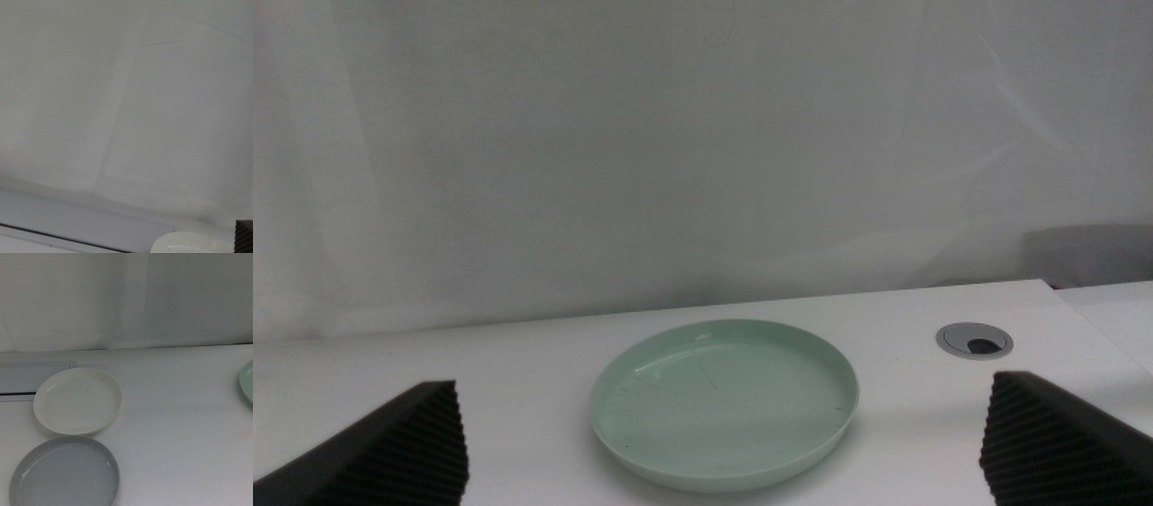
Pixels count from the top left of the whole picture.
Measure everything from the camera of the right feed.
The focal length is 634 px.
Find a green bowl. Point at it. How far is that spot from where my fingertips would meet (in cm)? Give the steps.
Where the fingertips would meet: pixel (733, 427), depth ≈ 11.9 cm
Green bowl: pixel (724, 401), depth ≈ 45.0 cm
Forward = object depth − fingertip depth = 45.0 − 11.9 = 33.1 cm
Right of the fingertips ≈ 1.5 cm
Down from the fingertips ≈ 7.1 cm
Straight-line distance = √(forward² + right² + down²) = √(33.1² + 1.5² + 7.1²) = 33.9 cm
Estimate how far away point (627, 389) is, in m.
0.47
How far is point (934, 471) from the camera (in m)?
0.37
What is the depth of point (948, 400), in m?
0.43
